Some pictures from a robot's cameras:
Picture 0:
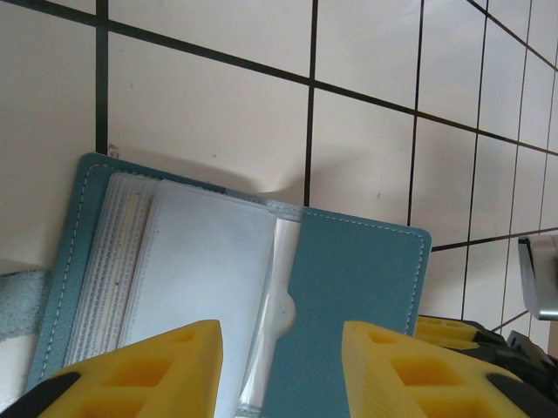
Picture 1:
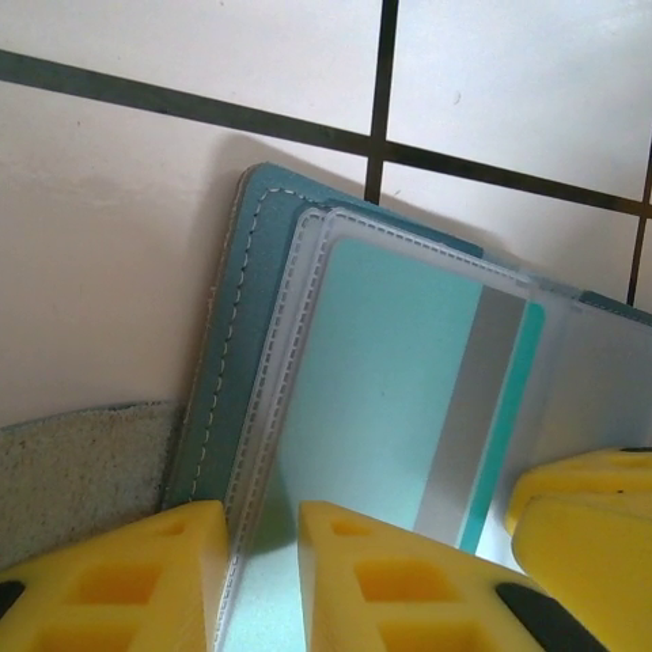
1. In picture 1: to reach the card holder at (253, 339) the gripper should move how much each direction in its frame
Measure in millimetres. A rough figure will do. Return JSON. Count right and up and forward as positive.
{"right_mm": -1, "up_mm": 31, "forward_mm": 11}
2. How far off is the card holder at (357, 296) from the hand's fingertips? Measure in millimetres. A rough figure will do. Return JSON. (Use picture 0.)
{"answer_mm": 64}
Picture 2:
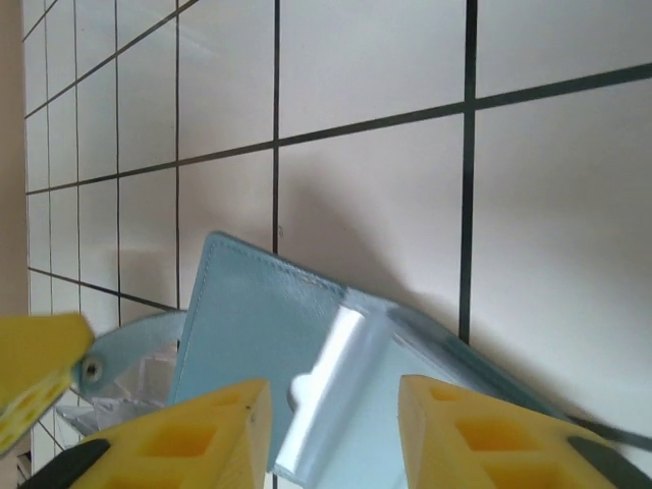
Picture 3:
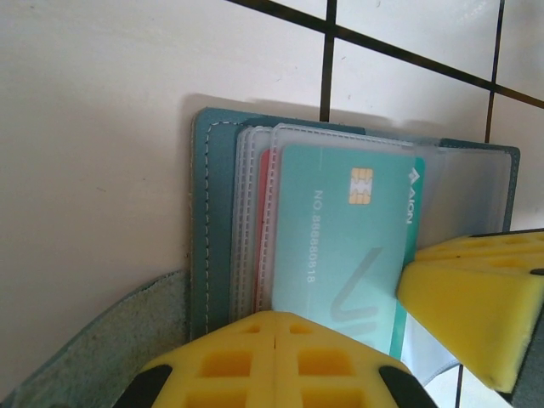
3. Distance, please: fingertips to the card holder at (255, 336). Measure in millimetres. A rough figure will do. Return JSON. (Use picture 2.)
{"answer_mm": 77}
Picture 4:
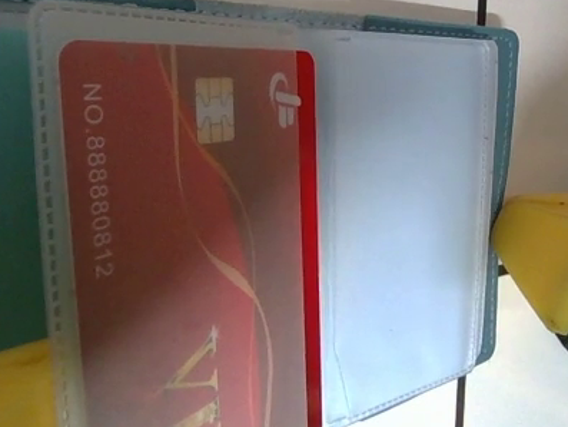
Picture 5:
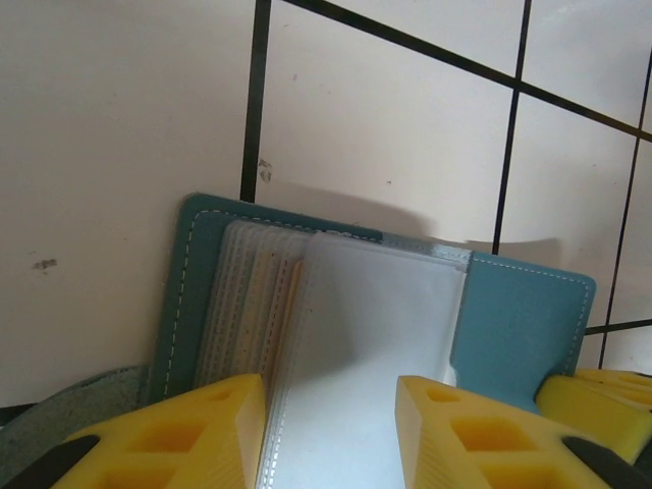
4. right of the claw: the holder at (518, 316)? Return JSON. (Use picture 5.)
{"answer": true}
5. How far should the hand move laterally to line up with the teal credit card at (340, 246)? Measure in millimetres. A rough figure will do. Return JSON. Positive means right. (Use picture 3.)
{"right_mm": 19}
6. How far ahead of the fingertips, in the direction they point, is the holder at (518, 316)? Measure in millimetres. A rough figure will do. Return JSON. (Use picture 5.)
{"answer_mm": 52}
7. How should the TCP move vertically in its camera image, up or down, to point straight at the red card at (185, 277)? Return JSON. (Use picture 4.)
{"answer": "up"}
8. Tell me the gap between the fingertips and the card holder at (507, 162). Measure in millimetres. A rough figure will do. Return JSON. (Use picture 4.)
{"answer_mm": 99}
